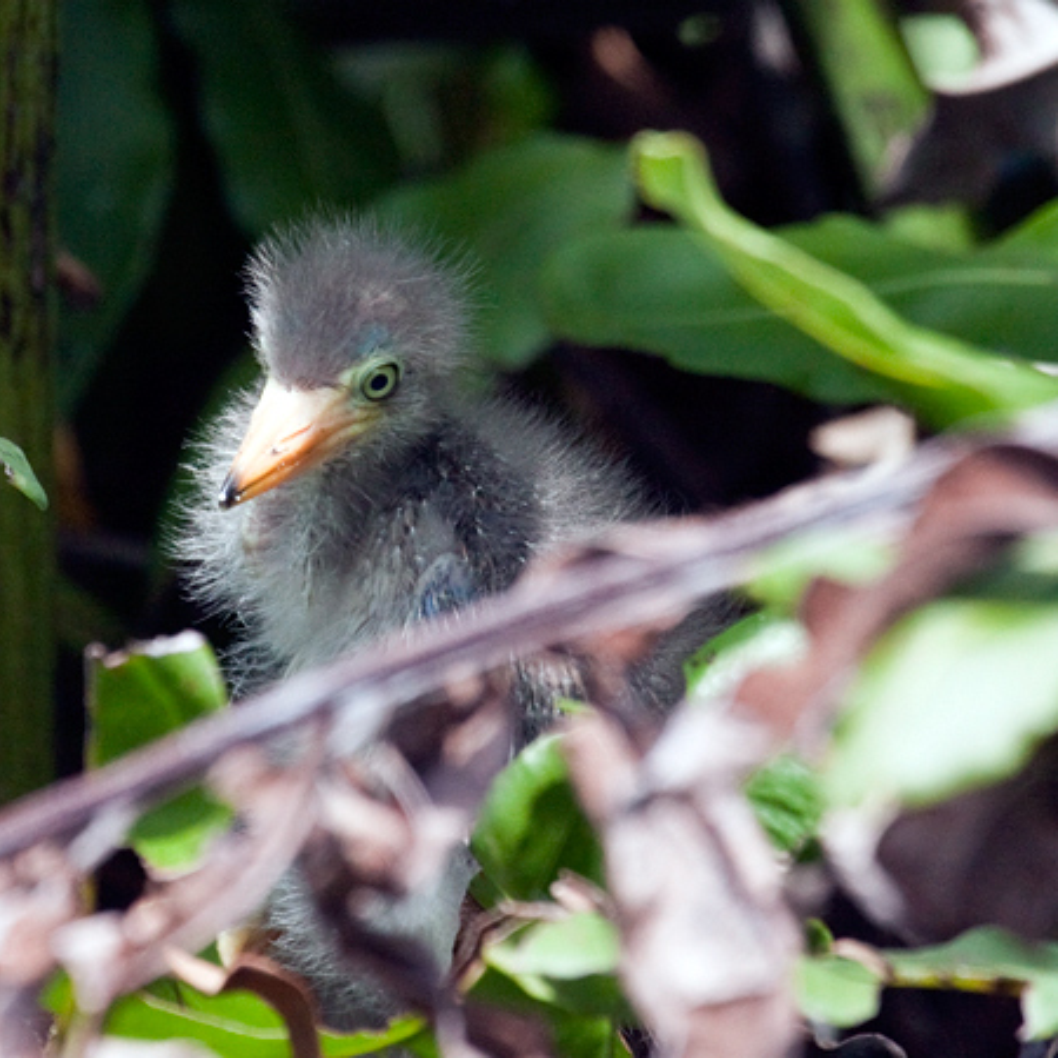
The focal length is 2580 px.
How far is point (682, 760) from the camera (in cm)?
25.7
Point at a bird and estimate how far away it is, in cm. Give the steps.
Pixel: (375, 513)
Endpoints: (360, 1028), (382, 224)
Apparent size = √((382 - 360)² + (1028 - 224)²) = 804 px
Physical size ≈ 12.4 cm
Distance = focal length × physical size / apparent size = 2580 × 12.4 / 804 = 39.8 cm
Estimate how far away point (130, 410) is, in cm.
52.4
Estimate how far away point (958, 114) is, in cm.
44.5
